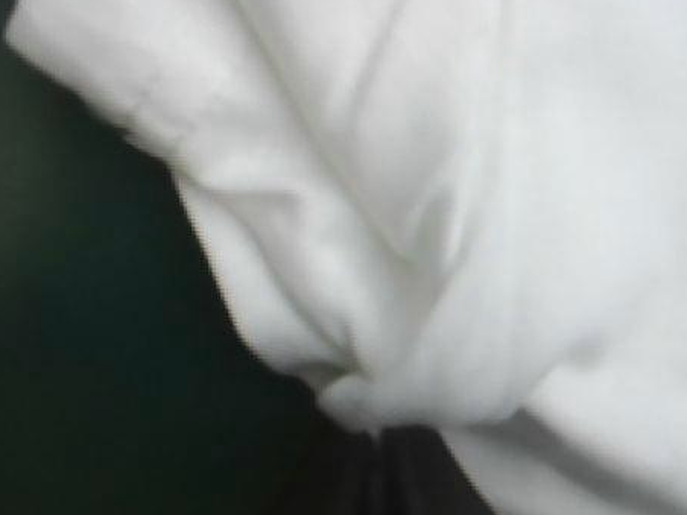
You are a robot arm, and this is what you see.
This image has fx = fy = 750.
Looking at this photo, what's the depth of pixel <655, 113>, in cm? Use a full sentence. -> Relative to the camera, pixel <655, 113> sits at a depth of 10.0 cm.
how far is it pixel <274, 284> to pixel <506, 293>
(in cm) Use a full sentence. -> As the crow flies, pixel <274, 284> to pixel <506, 293> is 3.0 cm.
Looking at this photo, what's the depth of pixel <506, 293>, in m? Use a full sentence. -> Pixel <506, 293> sits 0.095 m from the camera.
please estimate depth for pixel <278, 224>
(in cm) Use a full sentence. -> The camera is separated from pixel <278, 224> by 9.5 cm.
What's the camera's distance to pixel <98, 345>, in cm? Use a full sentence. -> Relative to the camera, pixel <98, 345> sits at a depth of 11.0 cm.
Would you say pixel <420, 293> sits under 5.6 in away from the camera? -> yes
